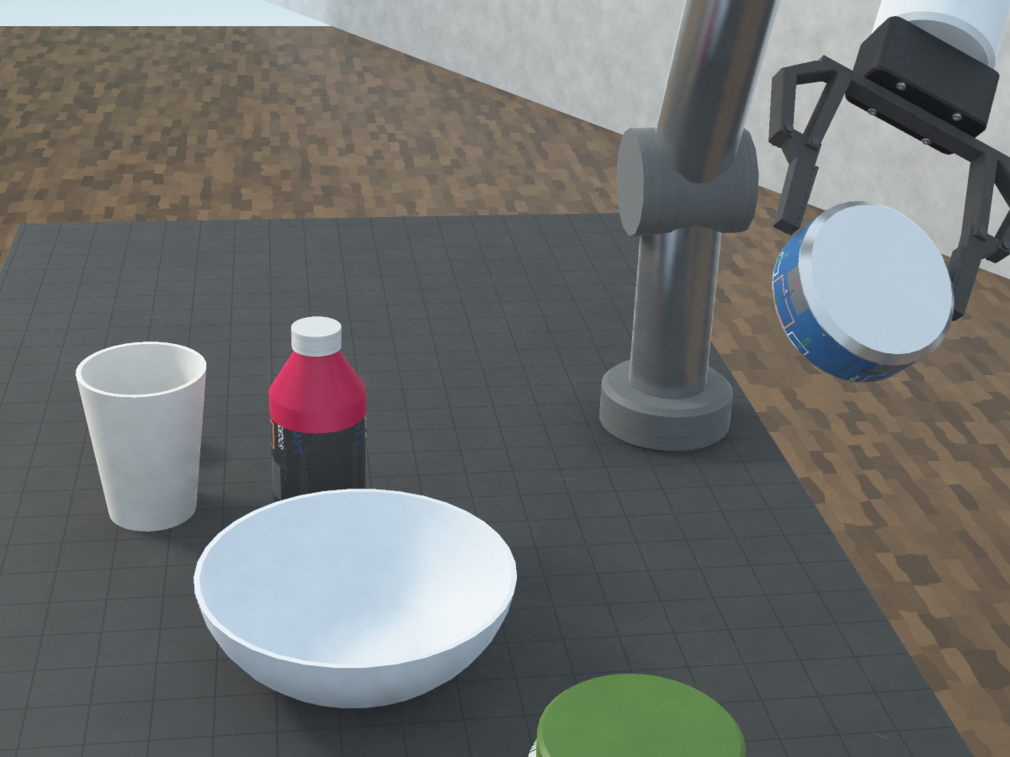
As seen in the photo, which lies farther from the camera: the bottle at x=317, y=415 or the can at x=863, y=292?
Answer: The bottle
Checking: how far is the spot at x=326, y=577 from the cup at x=146, y=430 (m)?
Answer: 0.145 metres
I need the actual distance from the bottle at x=317, y=415 to the bowl at x=355, y=595, not the on-screen one. In m, please.
Answer: 0.109 metres
Compare the depth of the cup at x=146, y=430 and the spot at x=958, y=169. Which is farther?
Answer: The spot at x=958, y=169
From the spot at x=958, y=169, how far is the can at x=863, y=292 (m)?
Answer: 2.740 metres
How far does the bowl at x=355, y=595 lie from the point of view of this shot (m)?
Answer: 0.895 metres
Given 2 metres, is the spot at x=393, y=164 nearer the camera than that? Reply YES or NO.
Answer: NO
Distance of the spot at x=326, y=577 from the lens (m)?
Answer: 0.897 metres
